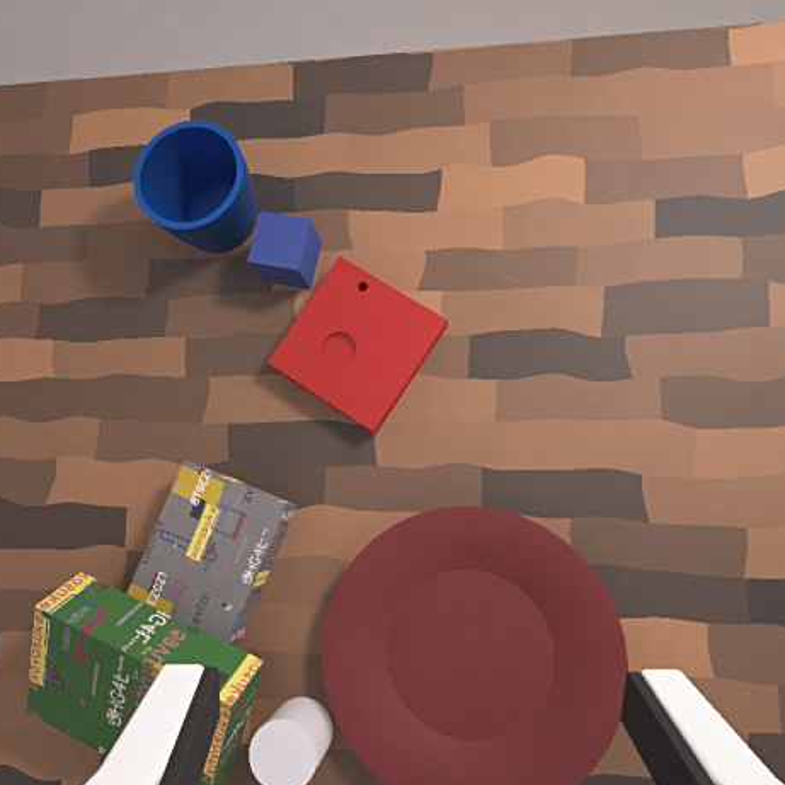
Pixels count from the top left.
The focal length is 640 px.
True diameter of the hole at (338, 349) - 0.02 m
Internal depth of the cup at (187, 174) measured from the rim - 0.05 m
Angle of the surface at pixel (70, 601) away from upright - 28 degrees
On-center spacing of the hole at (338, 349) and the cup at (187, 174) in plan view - 0.13 m
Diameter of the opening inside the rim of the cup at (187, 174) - 0.06 m
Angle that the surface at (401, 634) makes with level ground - 0 degrees
